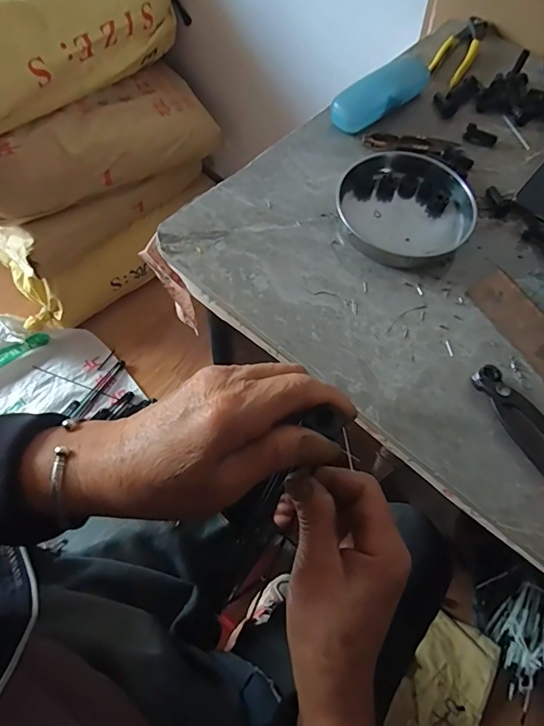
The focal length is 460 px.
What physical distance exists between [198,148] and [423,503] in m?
1.057

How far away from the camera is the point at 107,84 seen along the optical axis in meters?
1.042

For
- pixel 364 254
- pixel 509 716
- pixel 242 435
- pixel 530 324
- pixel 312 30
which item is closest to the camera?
pixel 242 435

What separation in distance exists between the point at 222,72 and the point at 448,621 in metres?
1.537

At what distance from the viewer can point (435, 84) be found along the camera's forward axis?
0.628 metres

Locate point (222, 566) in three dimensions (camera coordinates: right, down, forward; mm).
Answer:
(-54, 226, 506)

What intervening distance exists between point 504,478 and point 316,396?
22.9 cm

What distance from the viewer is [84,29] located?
0.934 m

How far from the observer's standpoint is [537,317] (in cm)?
41.8

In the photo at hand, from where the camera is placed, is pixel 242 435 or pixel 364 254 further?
pixel 364 254

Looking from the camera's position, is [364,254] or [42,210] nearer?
[364,254]

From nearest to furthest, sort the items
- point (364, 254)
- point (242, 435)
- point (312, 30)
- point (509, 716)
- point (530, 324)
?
point (242, 435) → point (530, 324) → point (364, 254) → point (509, 716) → point (312, 30)

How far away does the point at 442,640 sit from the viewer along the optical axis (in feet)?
3.349

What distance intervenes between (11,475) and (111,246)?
1112mm

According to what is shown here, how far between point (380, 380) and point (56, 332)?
3.772ft

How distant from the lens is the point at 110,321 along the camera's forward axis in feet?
4.419

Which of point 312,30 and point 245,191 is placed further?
point 312,30

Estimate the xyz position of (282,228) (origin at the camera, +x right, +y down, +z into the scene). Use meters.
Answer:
(0.011, -0.143, 0.485)

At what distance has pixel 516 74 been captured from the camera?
620mm

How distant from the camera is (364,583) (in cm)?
23.6

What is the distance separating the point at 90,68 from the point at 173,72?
331mm

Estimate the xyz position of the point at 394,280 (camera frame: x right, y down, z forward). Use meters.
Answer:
(0.123, -0.083, 0.458)

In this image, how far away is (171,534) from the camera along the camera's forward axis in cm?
50.9
